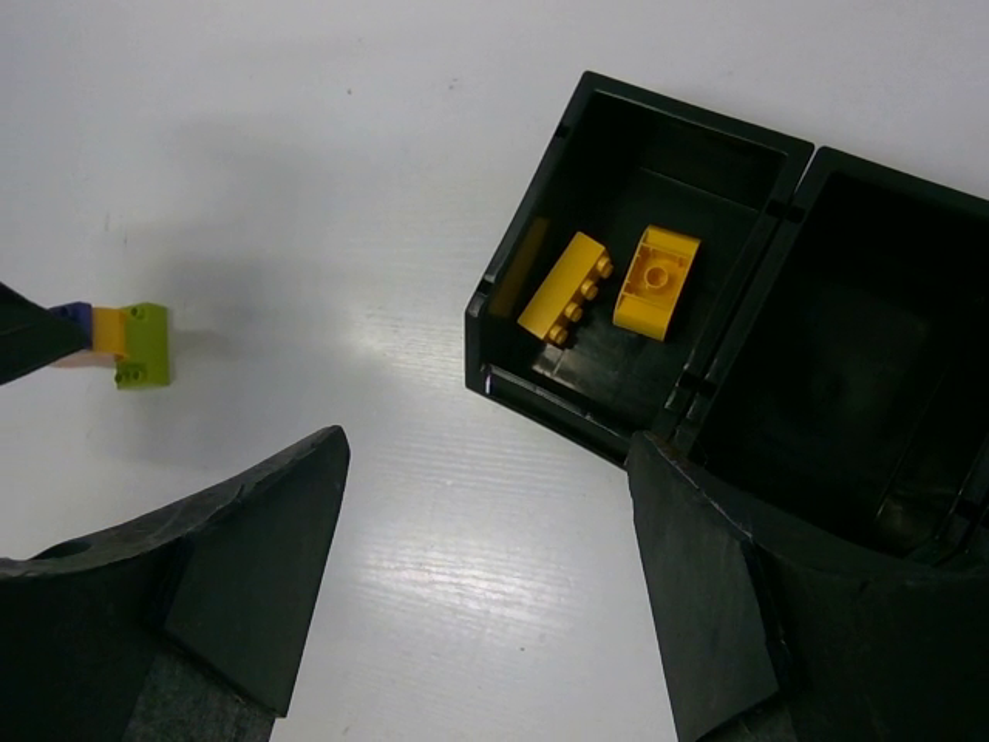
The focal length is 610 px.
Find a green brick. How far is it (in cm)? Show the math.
Location: (146, 370)
Endpoints: (143, 303), (143, 387)
Apparent size = 387 - 303 = 84 px
True size ~ 6.3 cm
Distance = focal length * true size / apparent size = 610 * 6.3 / 84 = 45.8 cm
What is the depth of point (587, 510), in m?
0.362
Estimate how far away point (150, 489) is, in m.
0.457
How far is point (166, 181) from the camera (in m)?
0.482
